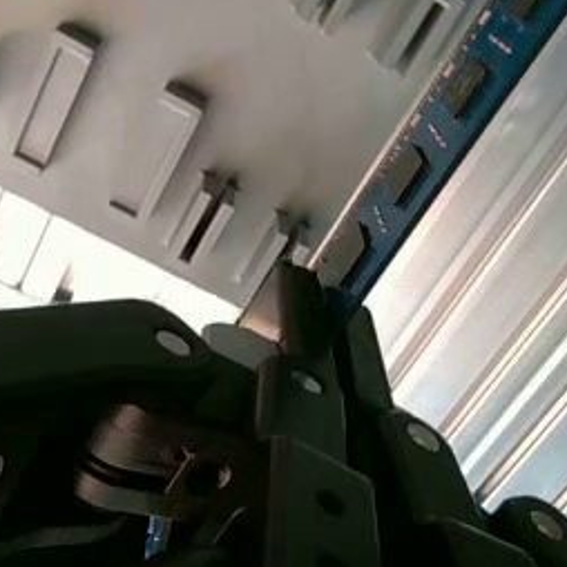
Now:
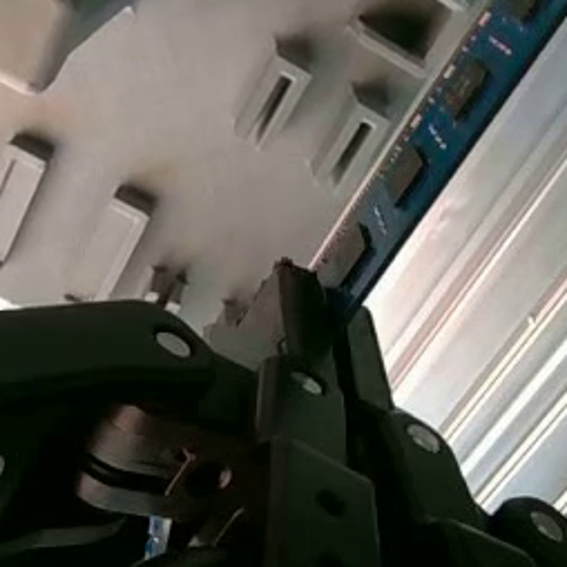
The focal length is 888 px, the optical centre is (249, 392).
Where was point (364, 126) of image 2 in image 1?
[437, 6]
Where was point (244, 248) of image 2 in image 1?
[299, 152]
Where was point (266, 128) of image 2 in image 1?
[331, 10]
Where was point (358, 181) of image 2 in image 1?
[423, 77]
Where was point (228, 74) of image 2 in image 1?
out of view
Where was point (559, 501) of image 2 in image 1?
out of view
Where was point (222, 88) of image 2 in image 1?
out of view
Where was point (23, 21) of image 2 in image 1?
out of view
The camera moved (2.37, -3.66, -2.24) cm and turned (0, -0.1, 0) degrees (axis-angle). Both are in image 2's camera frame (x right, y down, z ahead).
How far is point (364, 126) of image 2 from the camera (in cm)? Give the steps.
In image 1: (437, 6)
Lens distortion: small
Corrected for the turn = (437, 6) rotated by (0, 0.1, 0) degrees = (439, 6)
Parallax in y = 6 - 126 = -120 px
Pixels from centre = 6 - 392 = -386 px
Depth = (focal length * move down - pixels from centre * move ahead) / parallax = (888 * (-3.66) - (-386) * (-2.24)) / (-120) = (-3250.08 - 864.64) / (-120) = -4114.72 / (-120) = 34.3 cm
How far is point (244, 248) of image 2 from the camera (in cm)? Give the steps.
In image 1: (299, 152)
Lens distortion: small
Corrected for the turn = (299, 152) rotated by (0, 0.1, 0) degrees = (301, 152)
Parallax in y = 152 - 248 = -96 px
Pixels from centre = 152 - 392 = -240 px
Depth = (focal length * move down - pixels from centre * move ahead) / parallax = (888 * (-3.66) - (-240) * (-2.24)) / (-96) = (-3250.08 - 537.6) / (-96) = -3787.68 / (-96) = 39.5 cm
